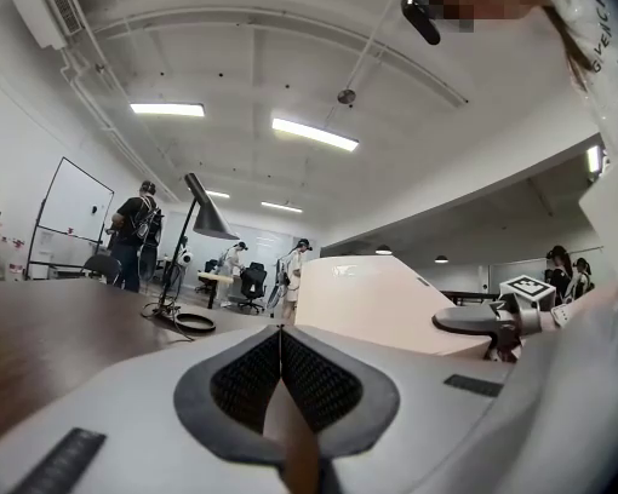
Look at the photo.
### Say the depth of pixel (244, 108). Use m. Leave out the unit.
2.78

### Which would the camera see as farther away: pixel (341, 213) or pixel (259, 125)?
pixel (341, 213)

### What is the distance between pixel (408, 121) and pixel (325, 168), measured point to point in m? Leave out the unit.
2.37

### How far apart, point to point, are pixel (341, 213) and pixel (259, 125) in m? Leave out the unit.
3.75

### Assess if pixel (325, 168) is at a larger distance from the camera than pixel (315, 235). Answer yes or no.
no

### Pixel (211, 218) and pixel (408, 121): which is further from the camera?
pixel (408, 121)

